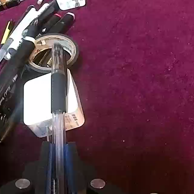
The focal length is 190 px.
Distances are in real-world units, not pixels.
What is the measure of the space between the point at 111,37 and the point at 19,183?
18.9 centimetres

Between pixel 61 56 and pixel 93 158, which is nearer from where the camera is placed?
pixel 93 158

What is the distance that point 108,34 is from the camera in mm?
219

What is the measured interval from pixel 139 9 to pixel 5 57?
0.202 m

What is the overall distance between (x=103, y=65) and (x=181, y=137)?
0.103m

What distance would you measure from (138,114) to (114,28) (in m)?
0.128

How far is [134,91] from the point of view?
0.160 metres

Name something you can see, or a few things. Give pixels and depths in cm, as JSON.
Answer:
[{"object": "white charger", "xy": [40, 101], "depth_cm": 14.2}, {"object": "black grip", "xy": [58, 98], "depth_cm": 13.2}]

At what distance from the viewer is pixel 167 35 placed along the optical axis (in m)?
0.200

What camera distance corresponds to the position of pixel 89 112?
0.513 feet

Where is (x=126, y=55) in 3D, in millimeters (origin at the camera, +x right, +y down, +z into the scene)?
(32, -43, 191)

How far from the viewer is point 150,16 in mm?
229

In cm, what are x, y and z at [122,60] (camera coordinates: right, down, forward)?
(2.7, -3.7, 18.7)

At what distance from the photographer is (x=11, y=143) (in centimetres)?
14.8

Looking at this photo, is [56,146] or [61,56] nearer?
[56,146]

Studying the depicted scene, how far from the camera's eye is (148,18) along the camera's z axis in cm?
22.8

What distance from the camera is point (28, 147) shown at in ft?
0.472

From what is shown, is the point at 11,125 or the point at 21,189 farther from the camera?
the point at 11,125
